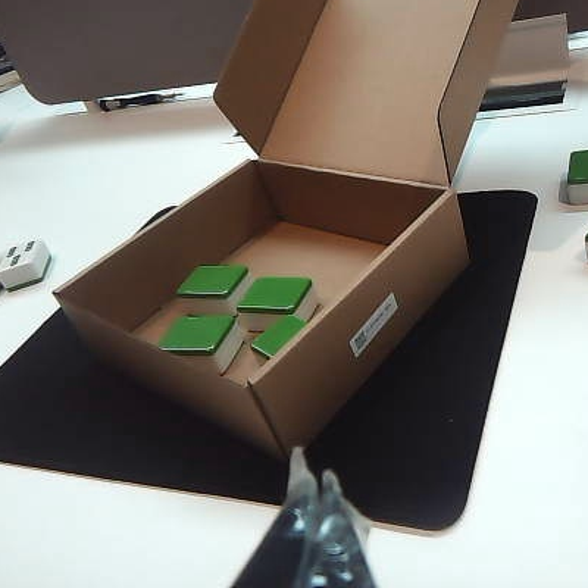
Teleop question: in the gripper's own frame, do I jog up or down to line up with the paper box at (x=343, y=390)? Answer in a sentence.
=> For pointing at the paper box at (x=343, y=390), the required vertical shift in gripper coordinates is down.
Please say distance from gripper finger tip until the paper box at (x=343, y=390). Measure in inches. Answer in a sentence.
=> From the fingertips, the distance to the paper box at (x=343, y=390) comes to 11.2 in.
